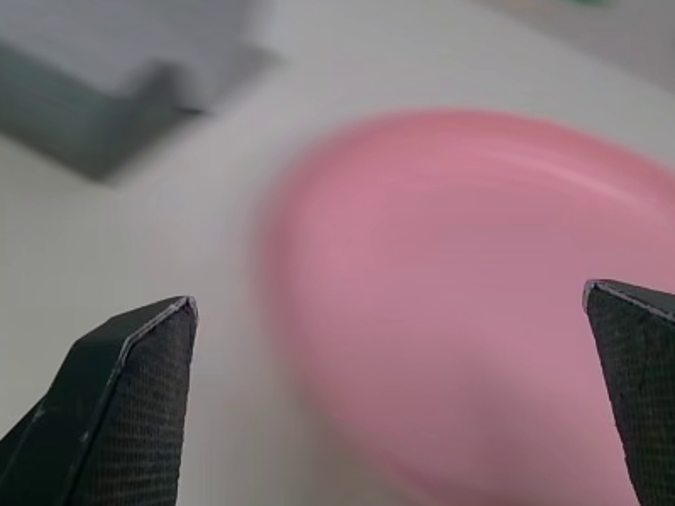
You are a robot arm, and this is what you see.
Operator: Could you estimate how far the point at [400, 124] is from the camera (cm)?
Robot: That's 28.8 centimeters.
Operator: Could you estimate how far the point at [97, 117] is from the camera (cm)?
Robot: That's 23.0 centimeters.
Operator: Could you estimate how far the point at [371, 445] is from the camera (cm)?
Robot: That's 17.0 centimeters.
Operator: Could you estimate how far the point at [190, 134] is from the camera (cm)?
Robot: That's 28.0 centimeters.
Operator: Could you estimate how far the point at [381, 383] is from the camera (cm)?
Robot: That's 18.9 centimeters.
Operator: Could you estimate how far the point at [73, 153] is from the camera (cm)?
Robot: That's 23.9 centimeters.
